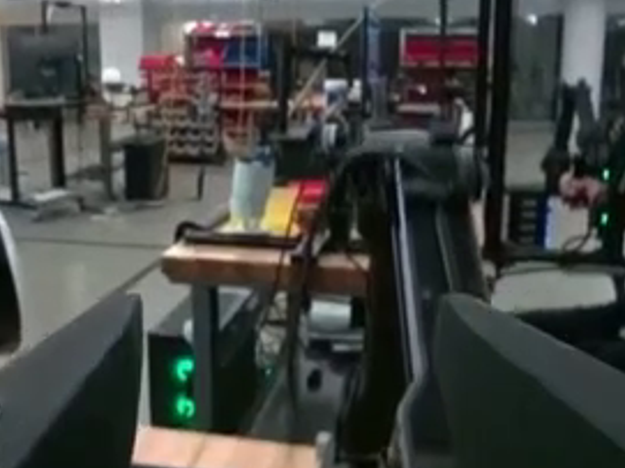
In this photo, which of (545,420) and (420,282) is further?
(420,282)

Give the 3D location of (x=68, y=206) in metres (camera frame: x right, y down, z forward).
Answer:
(-1.973, -0.224, 5.852)

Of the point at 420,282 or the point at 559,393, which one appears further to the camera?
the point at 420,282

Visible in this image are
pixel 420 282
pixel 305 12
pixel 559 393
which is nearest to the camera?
pixel 559 393

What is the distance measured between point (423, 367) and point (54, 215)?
5.73 metres

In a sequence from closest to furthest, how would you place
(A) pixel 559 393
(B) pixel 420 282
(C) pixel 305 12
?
(A) pixel 559 393 < (B) pixel 420 282 < (C) pixel 305 12

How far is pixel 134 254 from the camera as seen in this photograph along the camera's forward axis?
4838mm

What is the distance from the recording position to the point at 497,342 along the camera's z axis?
0.09 meters

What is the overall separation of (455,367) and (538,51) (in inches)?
223.79

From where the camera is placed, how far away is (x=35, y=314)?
145.68 inches

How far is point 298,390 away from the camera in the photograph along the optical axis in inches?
102.03

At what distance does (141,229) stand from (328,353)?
9.609ft

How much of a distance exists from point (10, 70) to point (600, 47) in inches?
169.07

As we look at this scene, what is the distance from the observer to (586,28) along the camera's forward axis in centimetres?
529.4

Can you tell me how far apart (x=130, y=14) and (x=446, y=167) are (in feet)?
18.28

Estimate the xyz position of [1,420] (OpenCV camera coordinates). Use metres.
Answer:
(-0.028, 0.017, 0.066)

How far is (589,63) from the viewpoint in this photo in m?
5.34

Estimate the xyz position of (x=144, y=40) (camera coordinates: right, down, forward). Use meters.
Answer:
(-1.319, -1.515, 5.684)

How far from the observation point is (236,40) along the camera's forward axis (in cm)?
555.2

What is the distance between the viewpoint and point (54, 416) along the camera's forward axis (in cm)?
6.7

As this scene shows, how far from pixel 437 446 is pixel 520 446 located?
294 mm

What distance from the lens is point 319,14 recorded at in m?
5.61
